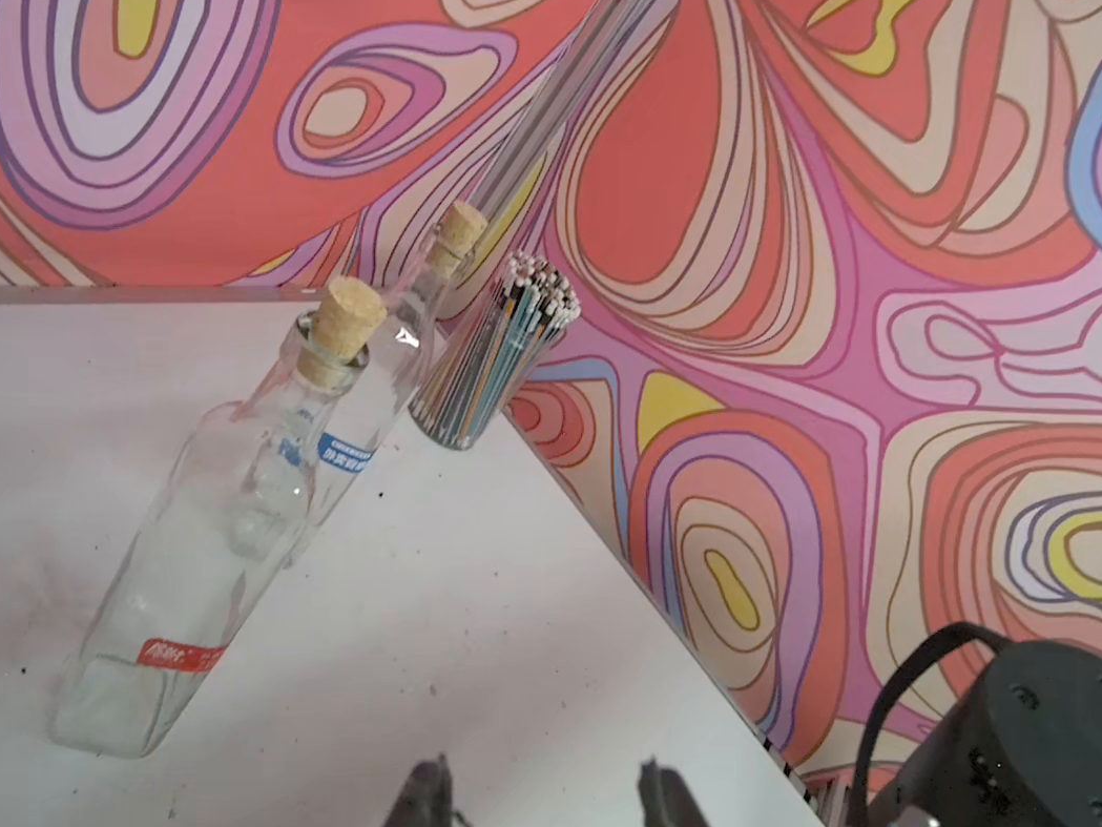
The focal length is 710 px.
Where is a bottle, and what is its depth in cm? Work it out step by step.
Pixel: (228, 514)
Edge pixels: (164, 487), (287, 553)
Size in the image = √((287 − 164)² + (553 − 487)²) = 140 px
Real size ≈ 5.5 cm
Distance = focal length × real size / size in the image = 710 × 5.5 / 140 = 27.9 cm
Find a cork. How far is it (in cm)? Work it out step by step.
Pixel: (354, 313)
Edge pixels: (300, 373), (368, 285)
Size in the image = √((368 − 300)² + (373 − 285)²) = 111 px
Real size ≈ 3.9 cm
Distance = focal length × real size / size in the image = 710 × 3.9 / 111 = 24.9 cm
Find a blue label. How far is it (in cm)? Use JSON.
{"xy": [347, 457], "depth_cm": 44.1}
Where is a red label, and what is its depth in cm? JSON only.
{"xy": [165, 655], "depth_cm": 31.4}
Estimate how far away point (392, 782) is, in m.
0.444
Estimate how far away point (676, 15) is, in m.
0.759
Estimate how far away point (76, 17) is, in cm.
44.8
